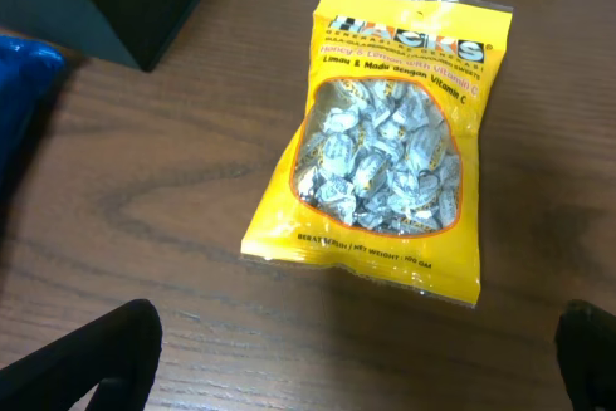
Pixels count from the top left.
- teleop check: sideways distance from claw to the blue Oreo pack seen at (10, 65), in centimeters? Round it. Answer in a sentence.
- The left/right gap between the gripper fingers and the blue Oreo pack seen at (10, 65) measures 18 centimeters left.
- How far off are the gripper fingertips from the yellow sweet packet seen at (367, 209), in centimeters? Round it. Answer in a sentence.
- Measured from the fingertips, the yellow sweet packet seen at (367, 209) is 9 centimeters away.
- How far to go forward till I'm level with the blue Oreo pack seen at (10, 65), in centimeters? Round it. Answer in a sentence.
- Looking down the gripper's axis, the fingertips are behind the blue Oreo pack seen at (10, 65) by 14 centimeters.
